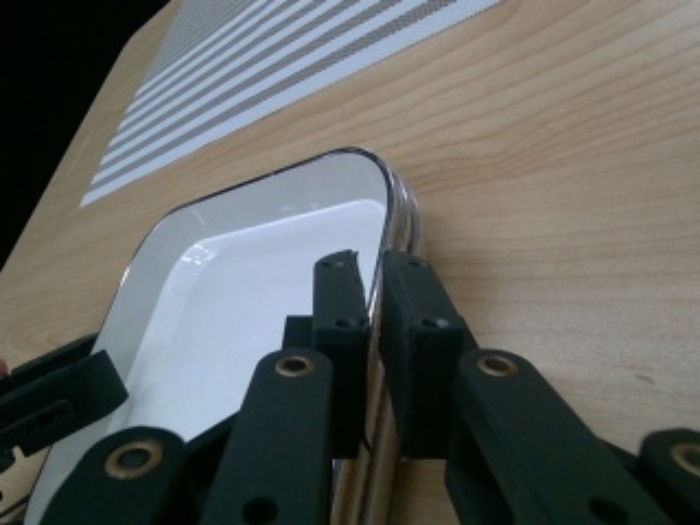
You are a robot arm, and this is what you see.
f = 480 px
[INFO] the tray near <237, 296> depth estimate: 0.194 metres
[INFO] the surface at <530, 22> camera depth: 0.171 metres
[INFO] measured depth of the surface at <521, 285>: 0.128 metres
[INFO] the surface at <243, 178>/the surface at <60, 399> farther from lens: the surface at <243, 178>
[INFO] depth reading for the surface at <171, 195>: 0.309 metres
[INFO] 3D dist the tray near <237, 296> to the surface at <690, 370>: 0.150 metres
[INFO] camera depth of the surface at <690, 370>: 0.098 metres
